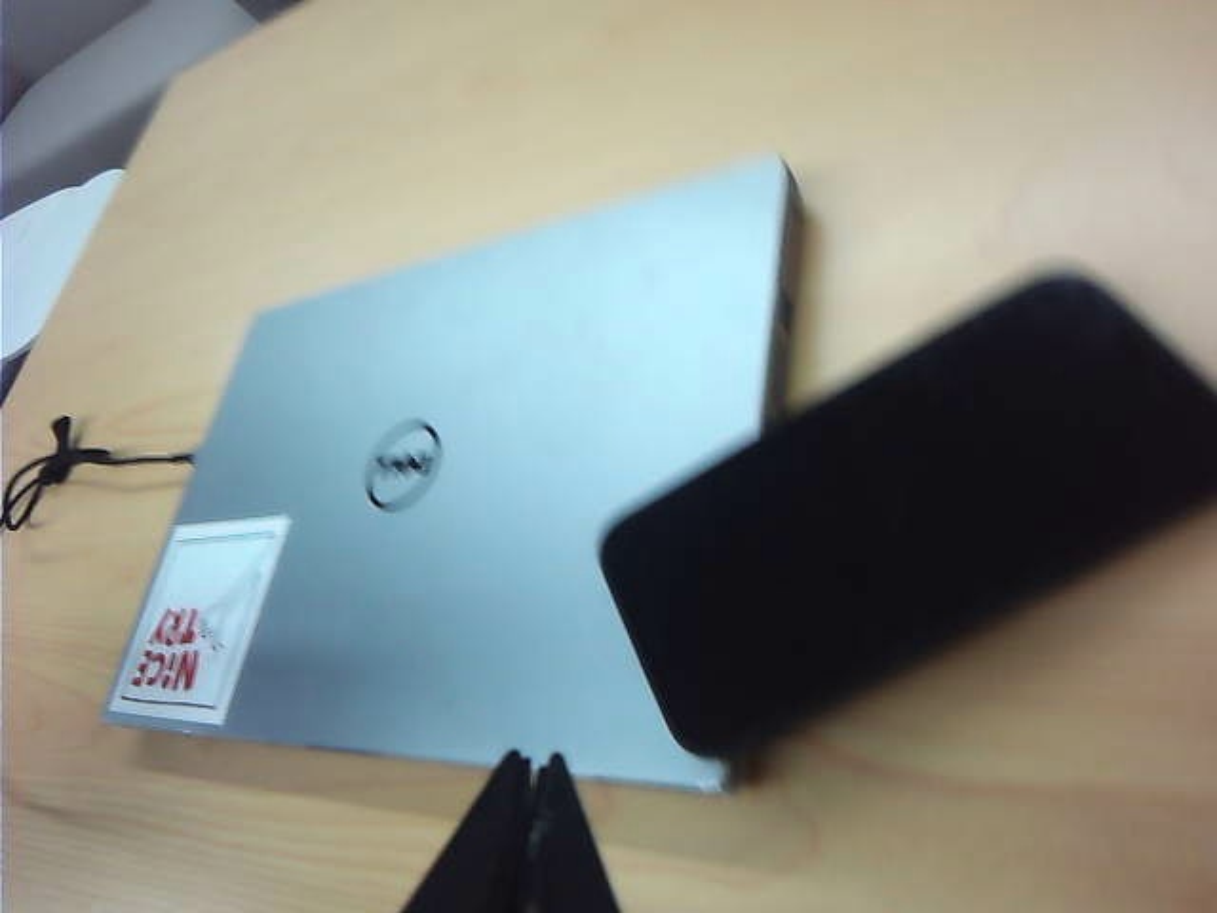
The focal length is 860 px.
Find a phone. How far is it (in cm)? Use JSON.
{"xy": [1037, 436], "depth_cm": 23.4}
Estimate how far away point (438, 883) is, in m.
0.077
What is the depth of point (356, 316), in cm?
43.4
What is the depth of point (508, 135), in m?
0.476
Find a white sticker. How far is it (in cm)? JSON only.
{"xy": [200, 613], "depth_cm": 39.3}
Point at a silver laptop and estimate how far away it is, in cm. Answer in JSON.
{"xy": [438, 428], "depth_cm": 36.0}
